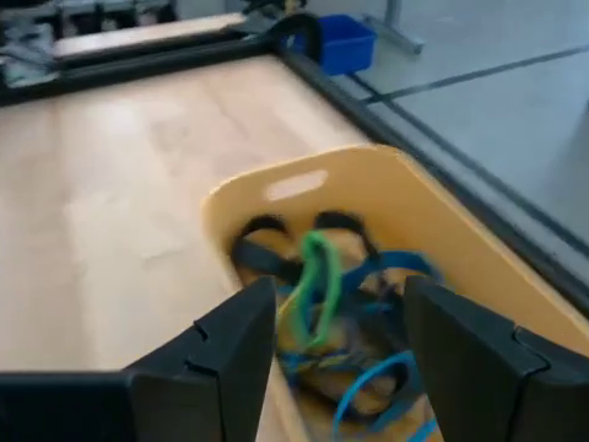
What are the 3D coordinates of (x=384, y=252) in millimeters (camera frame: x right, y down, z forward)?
(65, 23, 285)

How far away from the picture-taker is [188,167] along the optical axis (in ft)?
1.280

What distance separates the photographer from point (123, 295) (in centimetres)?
28.5

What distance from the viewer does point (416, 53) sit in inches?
104.96

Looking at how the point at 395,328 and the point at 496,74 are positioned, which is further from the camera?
the point at 496,74

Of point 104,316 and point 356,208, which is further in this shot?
point 356,208

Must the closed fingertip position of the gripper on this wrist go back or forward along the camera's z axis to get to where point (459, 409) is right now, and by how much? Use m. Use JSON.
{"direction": "back", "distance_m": 0.033}

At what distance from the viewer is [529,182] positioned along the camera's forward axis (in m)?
1.722

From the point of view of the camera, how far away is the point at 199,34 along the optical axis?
22.93 inches

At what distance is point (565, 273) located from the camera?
278 mm

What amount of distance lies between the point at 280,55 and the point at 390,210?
0.363 m

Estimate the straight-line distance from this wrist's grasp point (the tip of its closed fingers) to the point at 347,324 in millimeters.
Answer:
132

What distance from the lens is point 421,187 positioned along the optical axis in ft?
0.850

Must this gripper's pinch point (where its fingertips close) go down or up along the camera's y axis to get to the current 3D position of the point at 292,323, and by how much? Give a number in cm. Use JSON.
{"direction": "down", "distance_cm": 4.0}

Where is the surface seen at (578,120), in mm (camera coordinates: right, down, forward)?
(1512, -533, 2081)

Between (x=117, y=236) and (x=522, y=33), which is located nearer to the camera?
(x=117, y=236)

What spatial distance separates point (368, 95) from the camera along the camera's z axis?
226.8 centimetres

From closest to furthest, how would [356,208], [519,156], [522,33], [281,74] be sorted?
1. [356,208]
2. [281,74]
3. [519,156]
4. [522,33]

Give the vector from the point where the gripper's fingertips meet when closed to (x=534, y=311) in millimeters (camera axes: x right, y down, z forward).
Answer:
(111, 27, 92)

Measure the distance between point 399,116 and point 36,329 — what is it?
6.813ft

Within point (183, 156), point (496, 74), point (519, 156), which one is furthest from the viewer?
point (496, 74)

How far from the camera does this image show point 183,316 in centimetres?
27.3

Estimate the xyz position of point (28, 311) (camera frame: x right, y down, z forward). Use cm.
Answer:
(-18.3, 6.2, 27.5)

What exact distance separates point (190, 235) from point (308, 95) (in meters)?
0.258

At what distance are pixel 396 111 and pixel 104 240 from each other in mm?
2038

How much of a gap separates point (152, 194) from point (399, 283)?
22.8cm

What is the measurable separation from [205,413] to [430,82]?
102.48 inches
